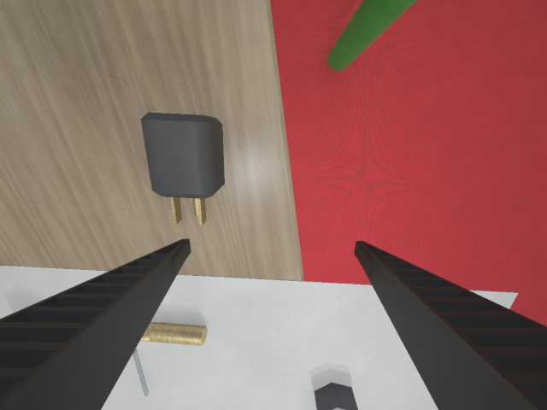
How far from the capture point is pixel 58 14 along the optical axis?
9.1 cm

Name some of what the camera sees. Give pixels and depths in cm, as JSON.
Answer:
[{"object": "charger", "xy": [185, 158], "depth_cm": 8.5}, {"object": "hex key", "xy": [140, 372], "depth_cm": 16.9}, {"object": "nut", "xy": [335, 397], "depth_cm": 16.2}]

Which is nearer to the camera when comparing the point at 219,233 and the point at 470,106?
the point at 219,233

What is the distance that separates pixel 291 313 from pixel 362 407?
128 mm

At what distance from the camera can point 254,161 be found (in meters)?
0.111

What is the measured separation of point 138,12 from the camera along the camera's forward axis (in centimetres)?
9.1

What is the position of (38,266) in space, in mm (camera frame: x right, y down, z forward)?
(-159, 41, 138)

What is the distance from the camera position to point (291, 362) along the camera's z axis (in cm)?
16.5

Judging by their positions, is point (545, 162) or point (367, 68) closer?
point (367, 68)

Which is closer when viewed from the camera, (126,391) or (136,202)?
(136,202)

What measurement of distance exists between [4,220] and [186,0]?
0.550ft

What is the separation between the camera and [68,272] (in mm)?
139

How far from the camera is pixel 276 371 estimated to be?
0.554ft

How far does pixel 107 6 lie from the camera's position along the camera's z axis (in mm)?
90

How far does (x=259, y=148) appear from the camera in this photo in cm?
10.9

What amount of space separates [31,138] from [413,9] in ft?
3.772

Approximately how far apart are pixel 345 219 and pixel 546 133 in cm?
92.4

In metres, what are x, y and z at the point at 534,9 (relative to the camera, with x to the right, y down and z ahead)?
(0.962, -0.720, 0.752)
